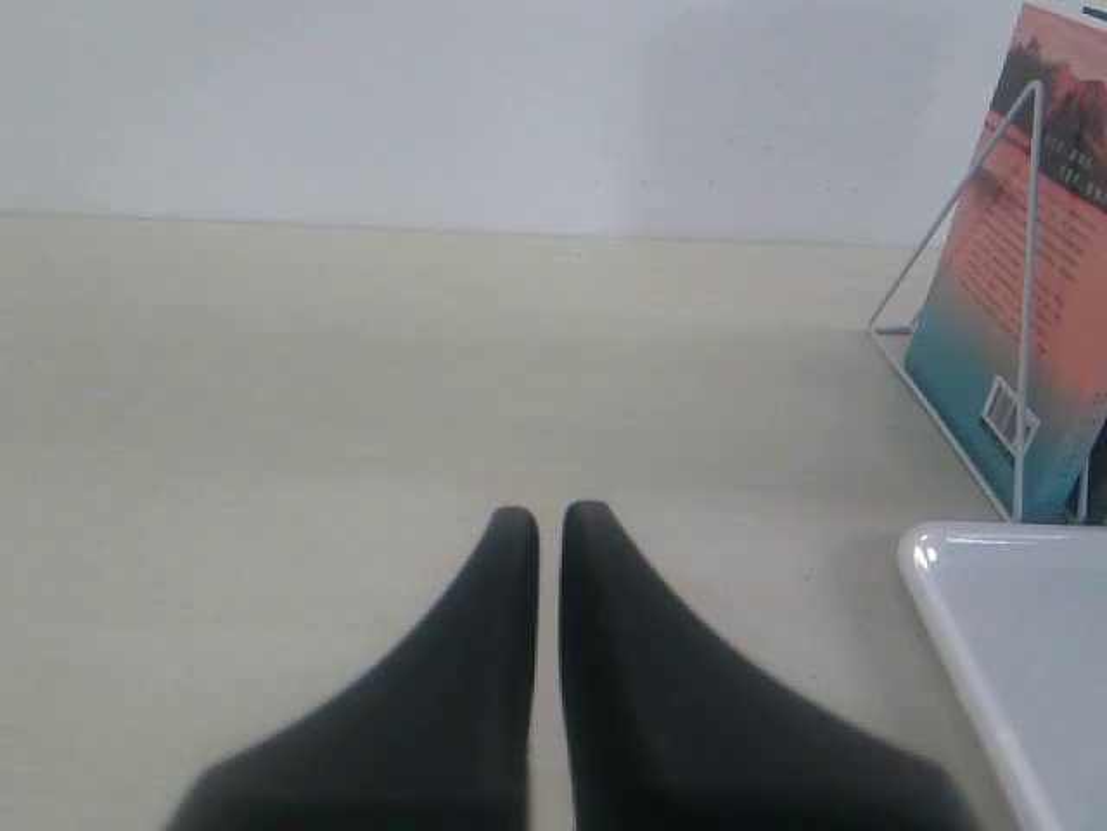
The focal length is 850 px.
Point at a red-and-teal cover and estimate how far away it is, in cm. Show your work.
Position in the image: (995, 329)
Edges: (1003, 63), (1003, 511)
Apparent size = 511 - 63 = 448 px
True size: about 22.7 cm
Distance from the camera = focal length * true size / apparent size = 850 * 22.7 / 448 = 43.1 cm
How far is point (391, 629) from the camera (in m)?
0.35
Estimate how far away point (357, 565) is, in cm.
38.0
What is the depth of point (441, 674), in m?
0.07
